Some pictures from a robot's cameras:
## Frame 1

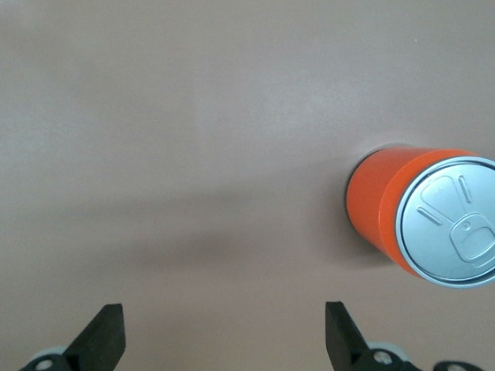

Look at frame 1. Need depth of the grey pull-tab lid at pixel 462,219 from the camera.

41.7 centimetres.

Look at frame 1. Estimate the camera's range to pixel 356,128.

59.7 centimetres.

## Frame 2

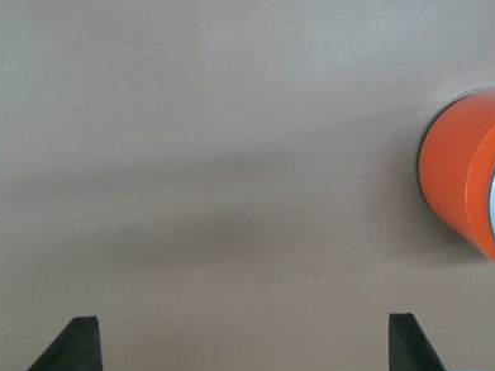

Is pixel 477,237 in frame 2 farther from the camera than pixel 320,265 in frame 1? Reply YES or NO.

NO.

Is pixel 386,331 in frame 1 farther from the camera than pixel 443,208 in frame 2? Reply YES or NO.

YES.

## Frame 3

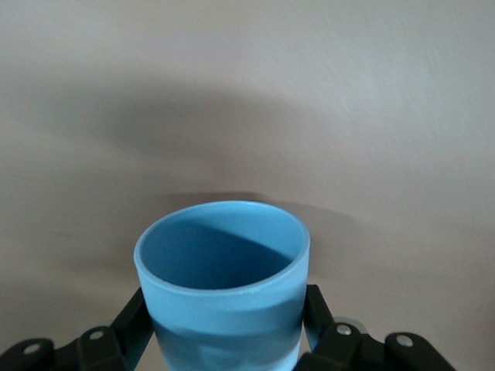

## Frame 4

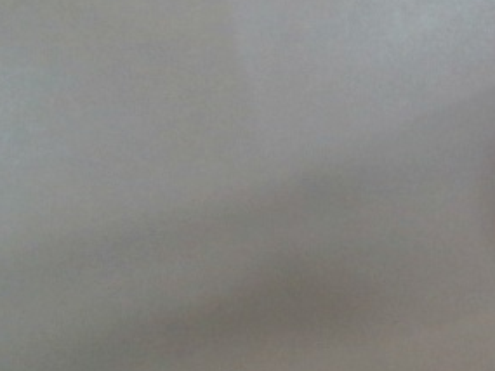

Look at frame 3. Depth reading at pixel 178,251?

15.4 centimetres.

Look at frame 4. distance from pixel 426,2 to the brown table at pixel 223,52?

18.7 centimetres.

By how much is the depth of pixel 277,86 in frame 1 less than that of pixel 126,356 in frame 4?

9.1 centimetres.

